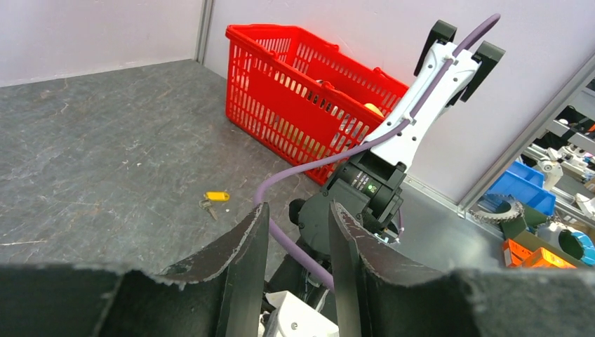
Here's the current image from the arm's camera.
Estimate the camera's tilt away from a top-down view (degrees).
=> 55°.
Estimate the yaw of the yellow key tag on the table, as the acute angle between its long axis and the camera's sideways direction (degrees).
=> 17°.
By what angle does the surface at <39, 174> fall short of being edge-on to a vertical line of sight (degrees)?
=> 90°.
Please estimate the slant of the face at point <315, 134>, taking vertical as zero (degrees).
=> 9°.
